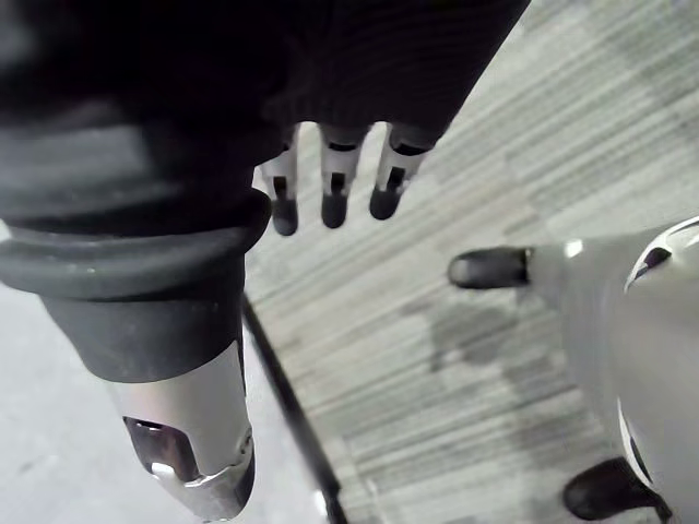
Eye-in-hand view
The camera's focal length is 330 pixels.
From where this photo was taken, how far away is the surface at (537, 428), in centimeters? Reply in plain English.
Along the camera's viewing axis, the surface at (537, 428) is 51.8 cm out.
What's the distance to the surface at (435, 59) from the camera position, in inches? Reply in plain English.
From where the picture was taken, the surface at (435, 59) is about 2.5 in away.
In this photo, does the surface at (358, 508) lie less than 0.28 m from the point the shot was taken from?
No
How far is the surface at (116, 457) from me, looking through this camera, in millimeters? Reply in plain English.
The estimated depth of the surface at (116, 457) from the camera is 369 mm.
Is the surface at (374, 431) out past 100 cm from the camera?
No
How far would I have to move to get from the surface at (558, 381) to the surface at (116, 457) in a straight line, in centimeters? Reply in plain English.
The 3D distance between the surface at (558, 381) and the surface at (116, 457) comes to 61.1 cm.
